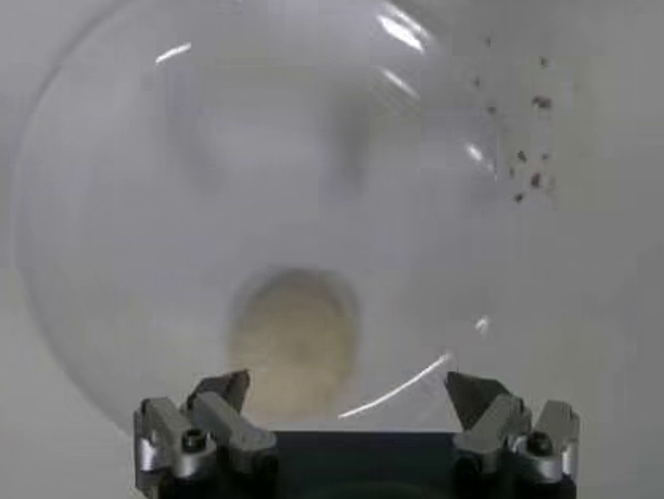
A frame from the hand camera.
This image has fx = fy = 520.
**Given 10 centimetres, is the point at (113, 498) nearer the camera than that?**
no

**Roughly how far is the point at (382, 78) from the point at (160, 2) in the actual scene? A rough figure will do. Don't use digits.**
fifteen centimetres

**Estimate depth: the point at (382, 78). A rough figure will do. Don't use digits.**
thirty-five centimetres

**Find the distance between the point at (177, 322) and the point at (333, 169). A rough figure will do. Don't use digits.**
fifteen centimetres

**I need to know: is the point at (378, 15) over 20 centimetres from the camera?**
yes

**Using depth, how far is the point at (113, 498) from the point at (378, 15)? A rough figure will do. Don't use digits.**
thirty-six centimetres

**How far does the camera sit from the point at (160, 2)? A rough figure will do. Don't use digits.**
thirty-two centimetres

